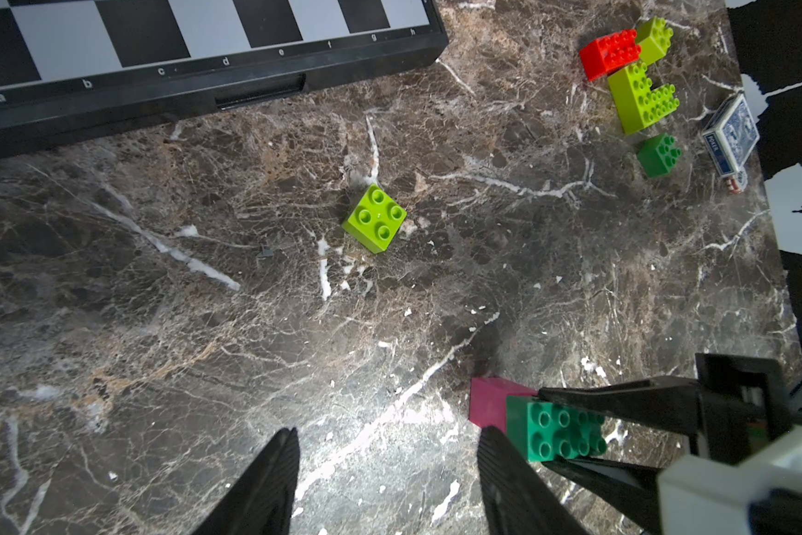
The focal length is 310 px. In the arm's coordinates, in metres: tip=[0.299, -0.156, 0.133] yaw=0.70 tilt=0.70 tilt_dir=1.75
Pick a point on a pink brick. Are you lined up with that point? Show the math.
Pink brick: pixel (490, 403)
Where the gripper would land, going straight down: (314, 368)
Gap right in the picture ≈ 0.123 m
Gap up in the picture ≈ -0.029 m
Picture right, in the arm's axes = (cos(yaw), sin(yaw)) = (cos(0.70), sin(0.70)) = (0.765, 0.644)
Picture up, in the arm's axes = (-sin(yaw), cos(yaw)) = (-0.644, 0.765)
Move = gap right × picture right + gap up × picture up = 0.123 × (0.765, 0.644) + (-0.029) × (-0.644, 0.765) = (0.113, 0.057) m
Goal = tip + move = (0.299, -0.156) + (0.113, 0.057) = (0.412, -0.099) m
Distance to move = √(0.113² + 0.057²) = 0.127 m
Lined up (within 0.02 m)? 0.127 ≥ 0.02, so no
